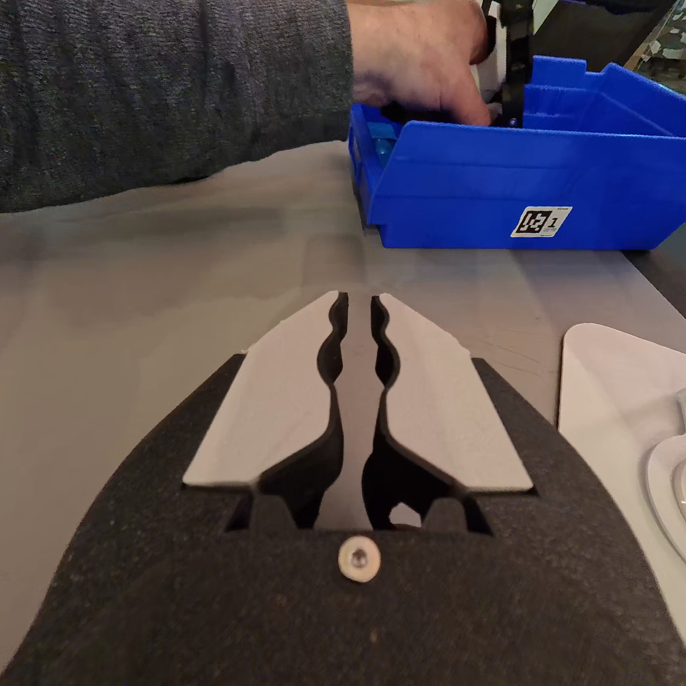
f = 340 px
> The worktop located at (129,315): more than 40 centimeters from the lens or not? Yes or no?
no
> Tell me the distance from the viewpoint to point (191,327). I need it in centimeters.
22.3
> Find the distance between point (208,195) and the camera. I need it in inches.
12.6
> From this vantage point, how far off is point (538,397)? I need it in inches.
8.1
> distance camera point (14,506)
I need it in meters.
0.158
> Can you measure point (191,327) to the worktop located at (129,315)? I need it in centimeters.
4.3
